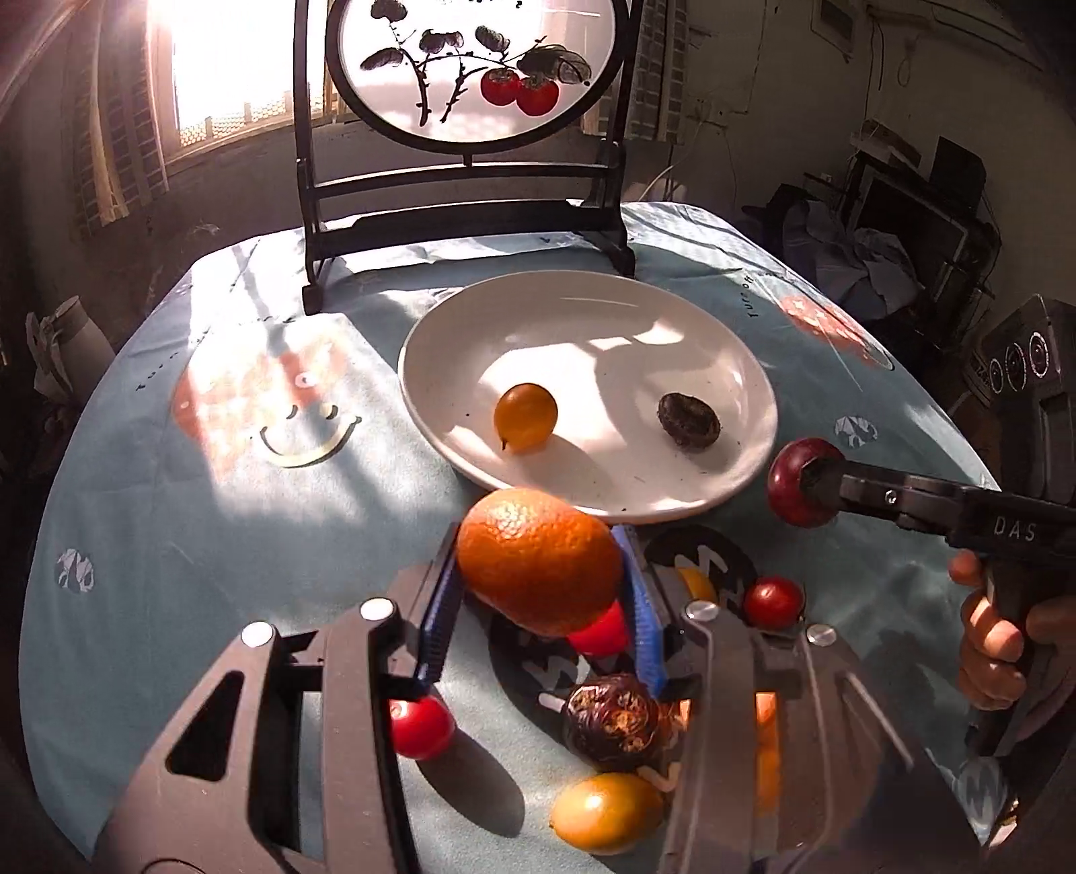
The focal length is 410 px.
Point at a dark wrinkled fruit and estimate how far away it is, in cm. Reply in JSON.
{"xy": [685, 417], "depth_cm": 24.2}
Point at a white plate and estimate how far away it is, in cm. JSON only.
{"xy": [606, 344], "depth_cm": 32.8}
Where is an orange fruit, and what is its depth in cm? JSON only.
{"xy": [543, 563], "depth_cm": 8.7}
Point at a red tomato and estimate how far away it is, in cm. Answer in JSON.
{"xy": [424, 727], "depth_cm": 12.1}
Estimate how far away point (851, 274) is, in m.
0.80
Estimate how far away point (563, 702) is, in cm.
15.5
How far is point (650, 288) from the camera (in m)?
0.35
